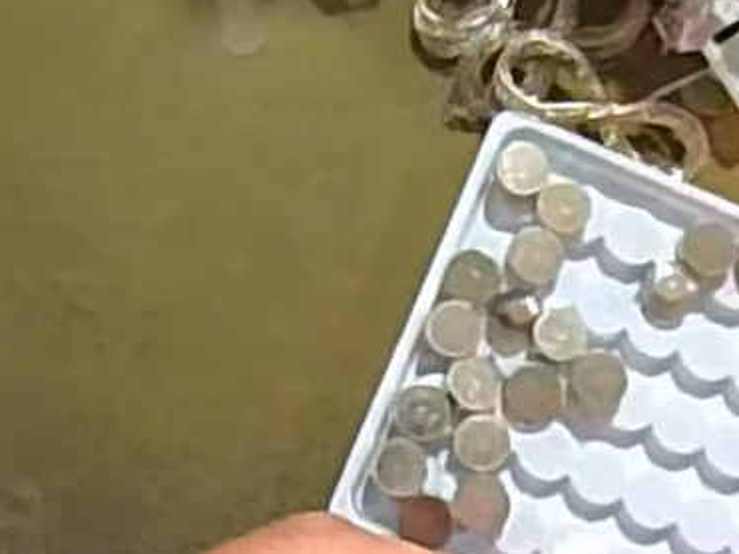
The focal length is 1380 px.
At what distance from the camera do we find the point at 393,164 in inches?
11.59

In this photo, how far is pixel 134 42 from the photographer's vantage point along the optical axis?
0.968 feet

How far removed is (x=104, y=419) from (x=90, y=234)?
0.039m

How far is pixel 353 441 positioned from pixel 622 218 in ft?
0.239

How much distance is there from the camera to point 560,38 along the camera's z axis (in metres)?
0.292

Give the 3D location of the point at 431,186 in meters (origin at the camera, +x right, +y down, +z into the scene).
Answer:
(0.013, -0.019, 0.294)

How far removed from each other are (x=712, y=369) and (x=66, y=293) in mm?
135

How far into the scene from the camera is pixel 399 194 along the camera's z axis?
0.963ft

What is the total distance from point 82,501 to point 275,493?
0.040 m

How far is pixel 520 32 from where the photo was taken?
293 millimetres

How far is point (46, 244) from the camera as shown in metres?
0.290

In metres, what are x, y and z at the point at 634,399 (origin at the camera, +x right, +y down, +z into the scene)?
(0.054, 0.025, 0.286)

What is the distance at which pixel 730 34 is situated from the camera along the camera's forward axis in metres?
0.290

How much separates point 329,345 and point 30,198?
0.071 m

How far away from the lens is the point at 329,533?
231mm

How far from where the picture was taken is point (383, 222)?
11.51 inches

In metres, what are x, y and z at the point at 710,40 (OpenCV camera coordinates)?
(0.071, -0.050, 0.288)
